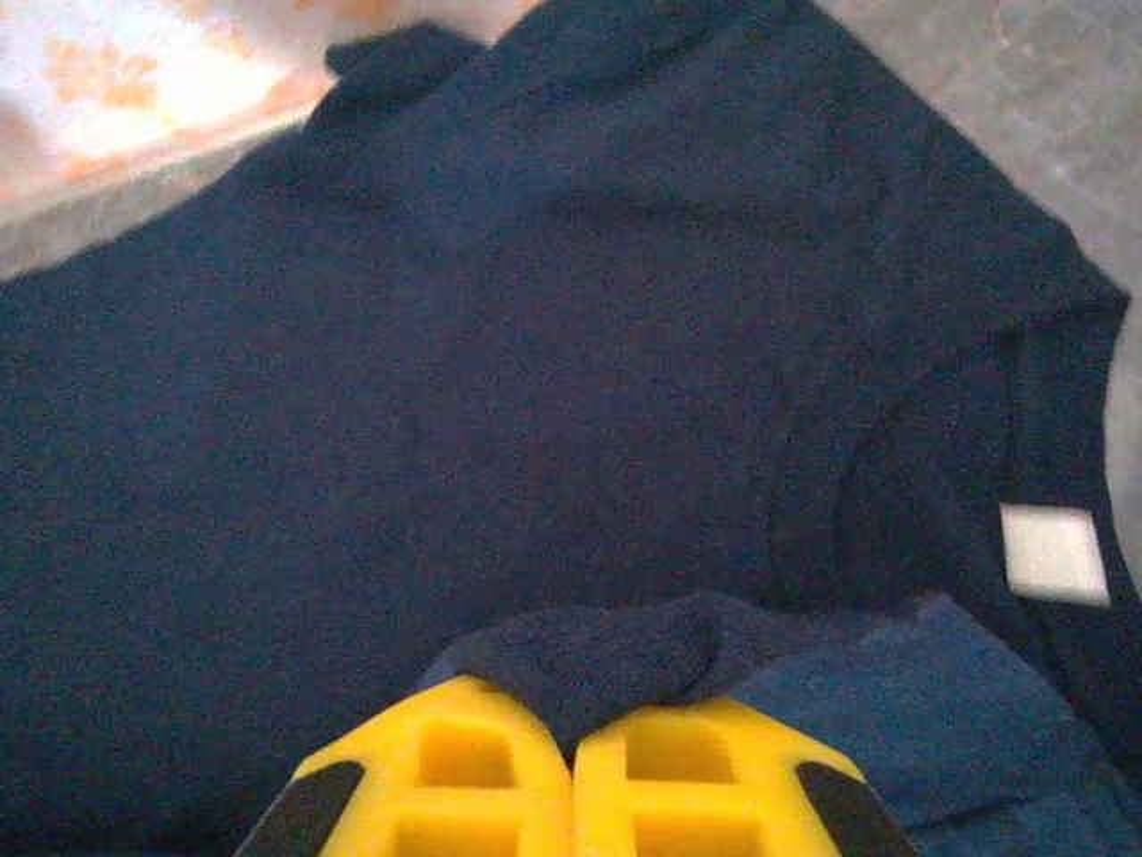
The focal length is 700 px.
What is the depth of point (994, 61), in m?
0.249
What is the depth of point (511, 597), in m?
0.278
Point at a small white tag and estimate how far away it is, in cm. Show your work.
Pixel: (1048, 543)
Opposite edges: (1055, 507), (1055, 600)
Span in the image = 600 - 507 = 93 px
Actual span ~ 2.9 cm
Depth = focal length * actual span / span in the image = 700 * 2.9 / 93 = 21.8 cm
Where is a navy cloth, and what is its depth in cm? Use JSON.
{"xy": [580, 313], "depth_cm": 28.4}
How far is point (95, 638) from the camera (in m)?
0.337
